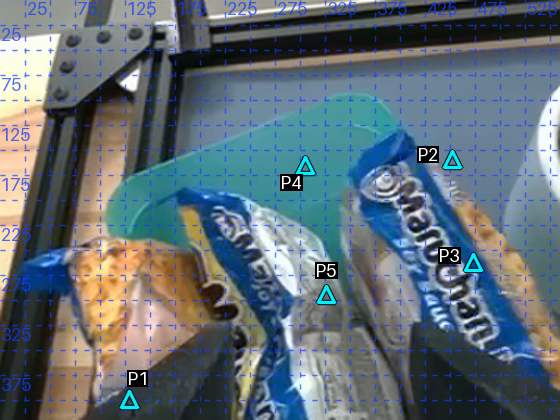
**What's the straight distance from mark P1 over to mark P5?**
approx 11.9 cm

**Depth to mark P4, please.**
The depth is 27.2 cm.

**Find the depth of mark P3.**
Mark P3 sits about 16.5 cm away.

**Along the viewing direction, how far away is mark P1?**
Depth: 7.2 cm.

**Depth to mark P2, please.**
Approximately 29.7 cm.

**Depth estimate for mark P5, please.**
Roughly 18.5 cm.

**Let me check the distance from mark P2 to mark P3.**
About 14.2 cm.

